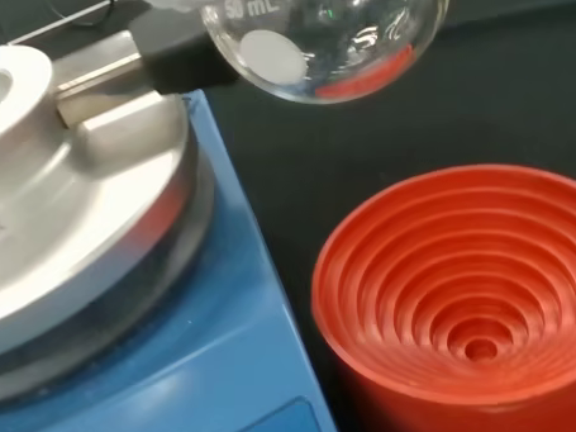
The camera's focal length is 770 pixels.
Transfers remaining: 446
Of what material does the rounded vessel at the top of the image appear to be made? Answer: It appears to be made of clear glass.
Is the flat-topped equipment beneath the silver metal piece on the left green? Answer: No, the equipment beneath the silver metal piece is blue.
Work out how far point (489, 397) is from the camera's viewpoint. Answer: Maybe 7.8 inches.
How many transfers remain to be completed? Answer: 446 transfers
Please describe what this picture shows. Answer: The picture shows a clear round-bottomed flask above a dark surface, with a red stepped circular holder on the right and a silver metal piece on blue equipment on the left.
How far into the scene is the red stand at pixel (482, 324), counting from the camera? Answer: Looks like 10.4 inches.
